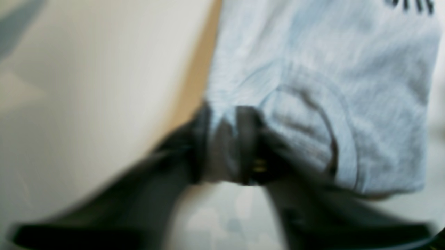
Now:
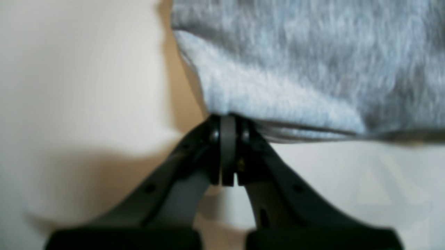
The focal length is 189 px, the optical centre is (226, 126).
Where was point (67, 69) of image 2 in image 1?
[171, 111]
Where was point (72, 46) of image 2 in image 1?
[178, 97]
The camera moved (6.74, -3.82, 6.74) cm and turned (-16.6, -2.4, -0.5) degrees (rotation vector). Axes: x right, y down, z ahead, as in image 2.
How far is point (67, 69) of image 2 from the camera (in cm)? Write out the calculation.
Match in image 1: (171, 111)
Lens distortion: small
Corrected for the turn = (171, 111) rotated by (16.6, 2.4, 0.5) degrees = (176, 53)
Parallax in x = 176 - 67 = 109 px
Pixels from centre = 176 - 226 = -50 px
Depth = (focal length · move right - pixels from centre · move ahead) / parallax = (189 · 6.74 - (-50) · 6.74) / 109 = (1273.86 - (-337)) / 109 = 1610.86 / 109 = 14.8 cm
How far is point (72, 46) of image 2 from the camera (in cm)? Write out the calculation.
Match in image 1: (178, 97)
Lens distortion: small
Corrected for the turn = (178, 97) rotated by (16.6, 2.4, 0.5) degrees = (183, 37)
Parallax in x = 183 - 72 = 111 px
Pixels from centre = 183 - 226 = -43 px
Depth = (focal length · move right - pixels from centre · move ahead) / parallax = (189 · 6.74 - (-43) · 6.74) / 111 = (1273.86 - (-289.82)) / 111 = 1563.68 / 111 = 14.1 cm
